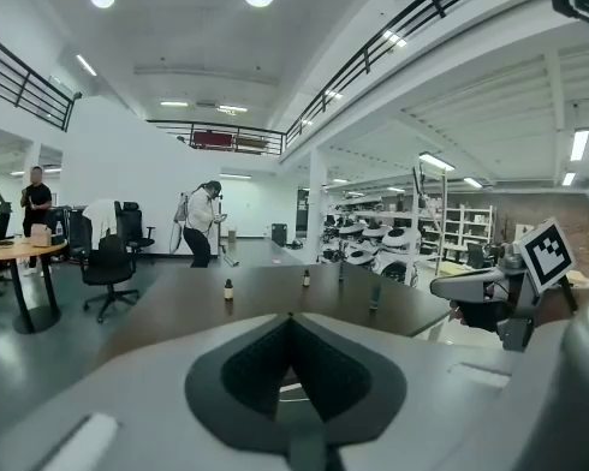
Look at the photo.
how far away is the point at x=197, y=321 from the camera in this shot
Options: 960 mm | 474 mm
474 mm

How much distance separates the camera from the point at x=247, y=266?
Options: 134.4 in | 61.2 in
134.4 in

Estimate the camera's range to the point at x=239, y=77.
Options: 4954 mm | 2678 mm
4954 mm

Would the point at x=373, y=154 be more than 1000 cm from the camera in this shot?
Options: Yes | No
No

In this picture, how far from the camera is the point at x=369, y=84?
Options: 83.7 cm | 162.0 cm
162.0 cm

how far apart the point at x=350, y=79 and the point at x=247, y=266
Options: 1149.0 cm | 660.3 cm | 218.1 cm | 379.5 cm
379.5 cm

